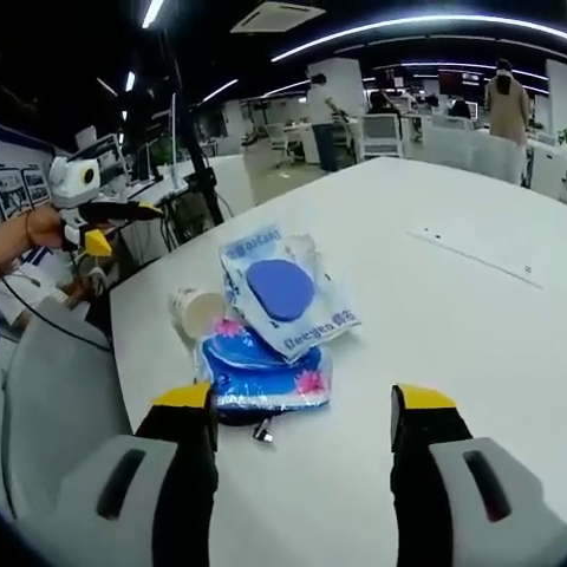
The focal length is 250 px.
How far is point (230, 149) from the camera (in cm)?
281.1
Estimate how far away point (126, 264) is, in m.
1.77
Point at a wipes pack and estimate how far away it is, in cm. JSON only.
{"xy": [279, 288], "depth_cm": 31.9}
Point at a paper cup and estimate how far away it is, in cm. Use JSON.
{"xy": [195, 307], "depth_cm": 31.5}
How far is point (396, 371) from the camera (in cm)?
24.7
